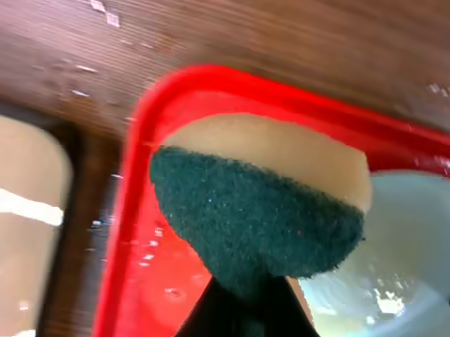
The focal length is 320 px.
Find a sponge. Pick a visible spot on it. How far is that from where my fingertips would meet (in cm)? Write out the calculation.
Where the fingertips would meet: at (248, 279), depth ≈ 9.5 cm
Sponge: at (262, 185), depth ≈ 7.3 cm
Ahead = object depth − fingertip depth = 7.3 − 9.5 = -2.2 cm
Right of the fingertips ≈ 0.4 cm
Down from the fingertips ≈ -2.9 cm
Straight-line distance = √(ahead² + right² + down²) = √((-2.2)² + 0.4² + (-2.9)²) = 3.7 cm
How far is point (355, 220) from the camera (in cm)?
7.8
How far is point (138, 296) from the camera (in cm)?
24.8
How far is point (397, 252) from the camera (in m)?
0.248
